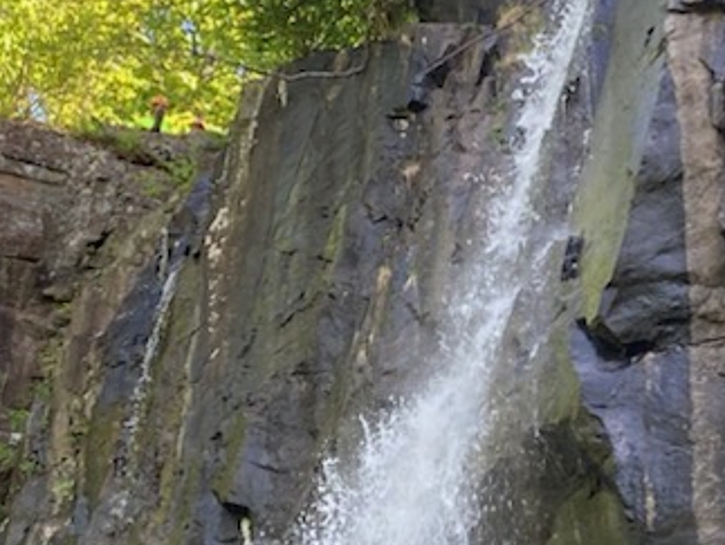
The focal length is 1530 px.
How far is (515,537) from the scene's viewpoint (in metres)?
8.83

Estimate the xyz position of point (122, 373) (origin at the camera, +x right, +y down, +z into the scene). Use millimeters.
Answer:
(-2126, 899, 13553)

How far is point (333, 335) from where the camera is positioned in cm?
1148

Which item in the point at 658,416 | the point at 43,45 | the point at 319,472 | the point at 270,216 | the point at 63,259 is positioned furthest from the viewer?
the point at 43,45

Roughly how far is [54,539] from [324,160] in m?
3.86

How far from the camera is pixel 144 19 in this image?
20987mm

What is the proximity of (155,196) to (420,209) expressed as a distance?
5.57 m

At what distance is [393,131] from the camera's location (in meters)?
12.5

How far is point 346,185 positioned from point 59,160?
16.9 feet

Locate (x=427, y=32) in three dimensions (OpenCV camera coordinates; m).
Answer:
(0.55, -2.00, 12.89)

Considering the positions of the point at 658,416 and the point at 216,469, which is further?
the point at 216,469

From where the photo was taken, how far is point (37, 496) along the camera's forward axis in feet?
43.7

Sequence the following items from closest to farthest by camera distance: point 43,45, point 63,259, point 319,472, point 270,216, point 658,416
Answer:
point 658,416, point 319,472, point 270,216, point 63,259, point 43,45

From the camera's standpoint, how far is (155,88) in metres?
22.4

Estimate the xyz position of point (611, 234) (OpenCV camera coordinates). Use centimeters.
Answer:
(148, -22, 907)

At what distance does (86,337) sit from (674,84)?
23.4 ft

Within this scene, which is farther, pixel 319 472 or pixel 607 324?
pixel 319 472

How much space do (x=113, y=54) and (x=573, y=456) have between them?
15072mm

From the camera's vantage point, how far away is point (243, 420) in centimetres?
1133

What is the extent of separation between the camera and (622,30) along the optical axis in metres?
10.6

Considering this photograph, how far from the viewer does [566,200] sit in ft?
34.5

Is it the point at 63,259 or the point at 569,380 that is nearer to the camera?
the point at 569,380

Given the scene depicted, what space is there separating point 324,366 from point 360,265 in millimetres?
901
